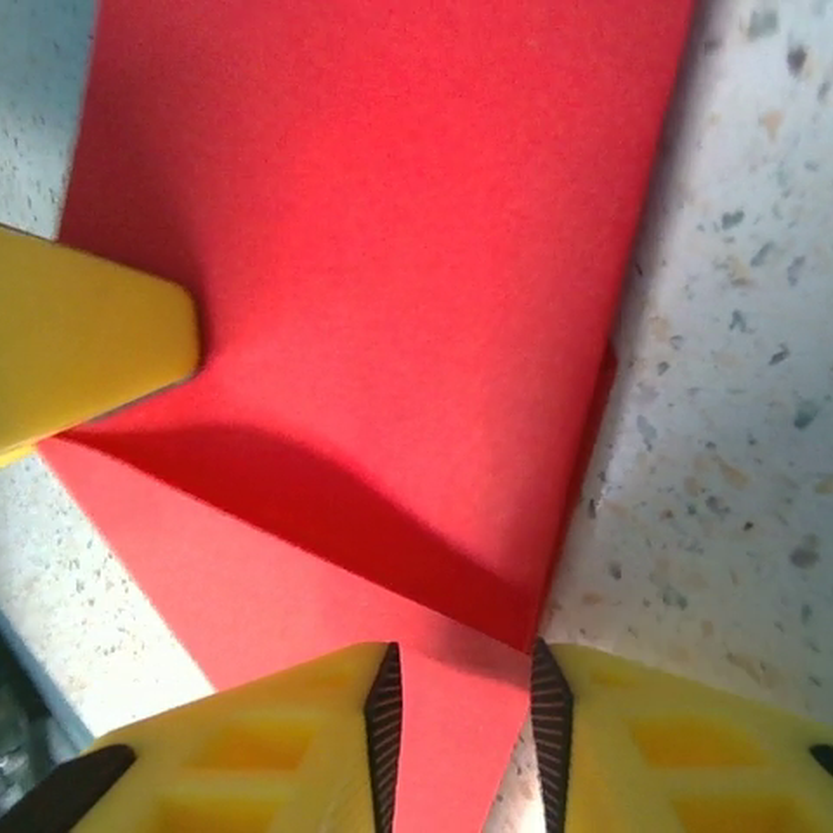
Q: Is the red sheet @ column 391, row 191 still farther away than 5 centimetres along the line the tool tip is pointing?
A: No.
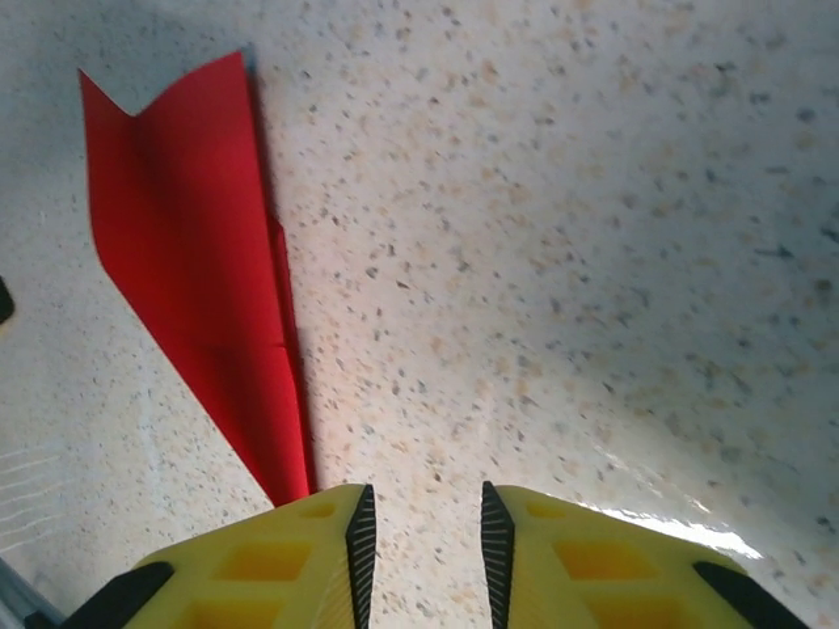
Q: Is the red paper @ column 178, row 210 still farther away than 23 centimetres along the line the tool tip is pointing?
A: No.
